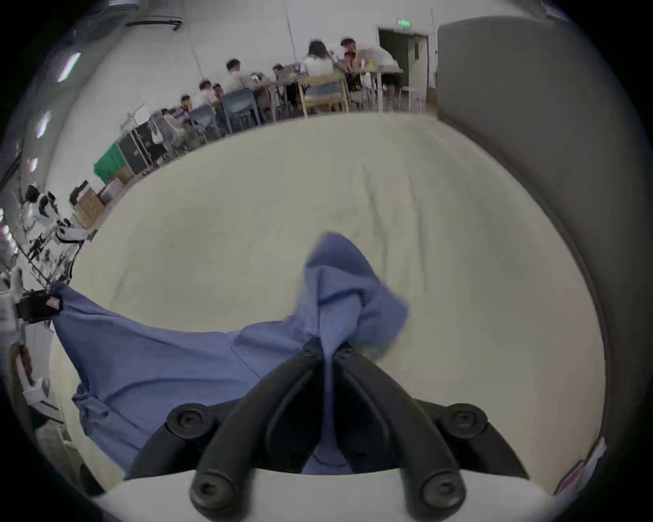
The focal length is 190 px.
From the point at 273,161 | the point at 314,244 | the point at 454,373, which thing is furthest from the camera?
the point at 273,161

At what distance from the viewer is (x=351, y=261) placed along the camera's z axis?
9.25 inches

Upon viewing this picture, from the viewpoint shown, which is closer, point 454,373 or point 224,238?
point 454,373

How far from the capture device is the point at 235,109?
1888 mm

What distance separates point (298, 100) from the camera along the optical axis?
297.7 cm

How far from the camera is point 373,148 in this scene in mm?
441

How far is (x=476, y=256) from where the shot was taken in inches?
8.78

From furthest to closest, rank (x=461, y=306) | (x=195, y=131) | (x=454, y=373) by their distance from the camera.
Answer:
(x=195, y=131) > (x=461, y=306) > (x=454, y=373)

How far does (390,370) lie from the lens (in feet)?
0.546

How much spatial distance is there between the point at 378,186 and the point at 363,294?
0.738 feet

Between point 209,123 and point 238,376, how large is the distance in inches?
138.93

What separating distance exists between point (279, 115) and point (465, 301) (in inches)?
145.52

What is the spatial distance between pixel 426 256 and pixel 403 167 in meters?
0.244

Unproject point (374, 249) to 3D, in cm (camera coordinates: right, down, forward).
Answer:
(6.4, -1.5, 25.3)

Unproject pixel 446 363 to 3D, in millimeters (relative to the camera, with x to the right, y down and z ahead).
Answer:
(125, 106, 158)

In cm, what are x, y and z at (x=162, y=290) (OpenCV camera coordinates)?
(-29.2, 5.2, 26.1)

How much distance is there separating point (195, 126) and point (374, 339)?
12.280ft

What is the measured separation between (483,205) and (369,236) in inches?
9.77

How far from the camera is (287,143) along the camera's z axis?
54.1 cm

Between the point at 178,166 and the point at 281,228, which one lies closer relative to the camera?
the point at 281,228

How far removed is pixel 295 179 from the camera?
386 mm

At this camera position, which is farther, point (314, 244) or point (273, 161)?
point (273, 161)

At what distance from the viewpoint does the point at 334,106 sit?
6.592ft
